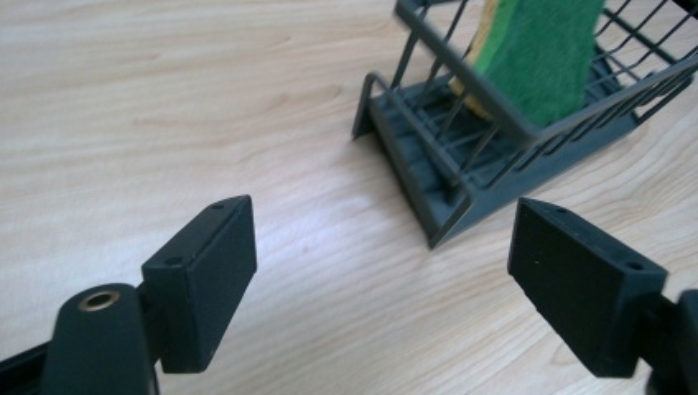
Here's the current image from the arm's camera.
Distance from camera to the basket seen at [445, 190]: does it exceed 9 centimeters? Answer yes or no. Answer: yes
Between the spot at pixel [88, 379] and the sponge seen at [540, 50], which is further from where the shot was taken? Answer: the sponge seen at [540, 50]
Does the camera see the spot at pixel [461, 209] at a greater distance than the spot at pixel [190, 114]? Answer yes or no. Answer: no
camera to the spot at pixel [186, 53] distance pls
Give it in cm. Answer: 25.8 centimeters
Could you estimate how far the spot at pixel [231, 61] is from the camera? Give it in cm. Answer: 26.2 centimeters
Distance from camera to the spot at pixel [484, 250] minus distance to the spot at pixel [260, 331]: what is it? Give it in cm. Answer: 4.7 centimeters
